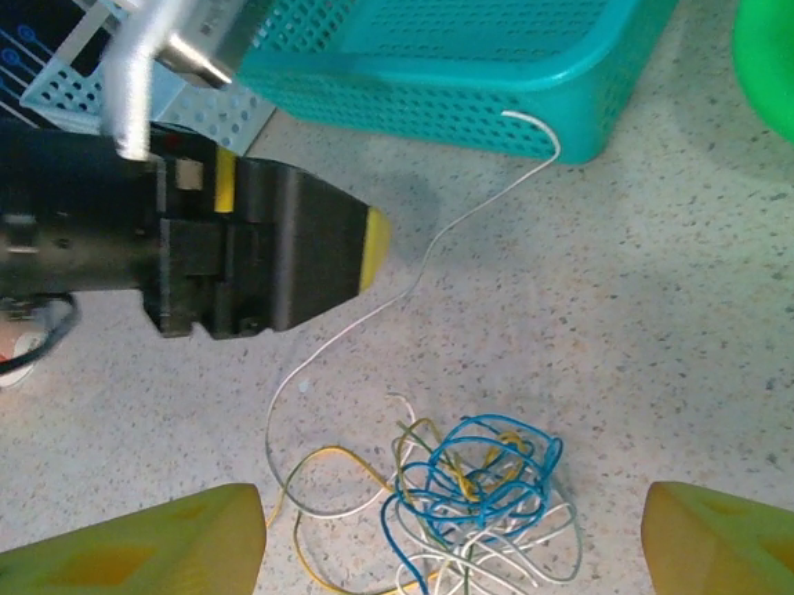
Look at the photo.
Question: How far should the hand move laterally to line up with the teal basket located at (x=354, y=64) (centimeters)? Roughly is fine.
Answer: left: 5 centimeters

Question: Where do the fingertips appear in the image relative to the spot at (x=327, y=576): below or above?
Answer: above

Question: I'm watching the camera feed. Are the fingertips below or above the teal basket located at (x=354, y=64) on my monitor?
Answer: below

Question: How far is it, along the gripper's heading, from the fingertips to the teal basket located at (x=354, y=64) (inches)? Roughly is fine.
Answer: approximately 9 inches

